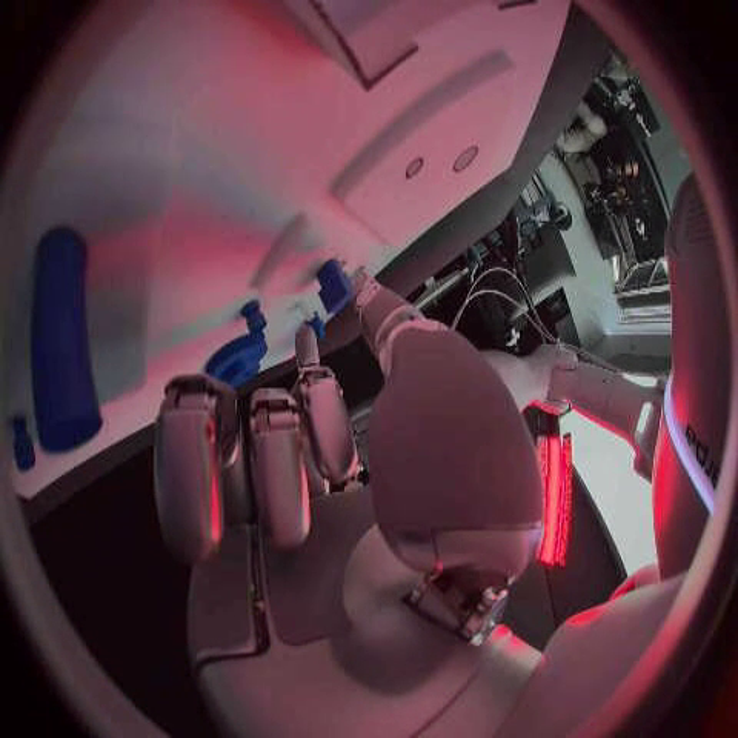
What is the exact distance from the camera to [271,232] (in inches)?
3.49

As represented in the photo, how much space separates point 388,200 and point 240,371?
16.3 cm

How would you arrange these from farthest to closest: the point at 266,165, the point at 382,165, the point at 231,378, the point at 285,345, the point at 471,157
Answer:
1. the point at 285,345
2. the point at 231,378
3. the point at 471,157
4. the point at 382,165
5. the point at 266,165

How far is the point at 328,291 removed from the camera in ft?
0.450

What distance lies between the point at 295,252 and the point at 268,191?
42 mm

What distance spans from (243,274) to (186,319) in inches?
1.53

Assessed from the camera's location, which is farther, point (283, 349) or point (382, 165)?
point (283, 349)

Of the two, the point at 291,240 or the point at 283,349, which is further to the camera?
the point at 283,349

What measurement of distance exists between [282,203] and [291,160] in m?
0.019

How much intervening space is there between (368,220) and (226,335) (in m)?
0.124

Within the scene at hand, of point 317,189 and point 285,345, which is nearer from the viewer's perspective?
point 317,189

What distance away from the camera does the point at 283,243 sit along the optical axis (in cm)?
9.8

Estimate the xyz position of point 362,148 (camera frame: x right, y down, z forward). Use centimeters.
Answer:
(-0.1, -8.1, 7.4)

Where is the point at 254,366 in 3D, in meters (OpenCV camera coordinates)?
(-0.103, -0.002, 0.181)

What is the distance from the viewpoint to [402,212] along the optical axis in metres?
0.138

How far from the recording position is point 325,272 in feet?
0.451

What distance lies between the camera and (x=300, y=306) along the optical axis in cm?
19.5

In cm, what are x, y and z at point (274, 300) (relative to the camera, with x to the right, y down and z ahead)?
(-6.9, -4.3, 15.0)

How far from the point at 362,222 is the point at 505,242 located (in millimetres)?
677

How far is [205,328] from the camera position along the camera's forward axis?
111mm

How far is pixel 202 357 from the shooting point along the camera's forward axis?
0.135m

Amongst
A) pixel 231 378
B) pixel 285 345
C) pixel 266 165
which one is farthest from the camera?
pixel 285 345

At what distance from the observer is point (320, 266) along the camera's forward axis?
0.141m
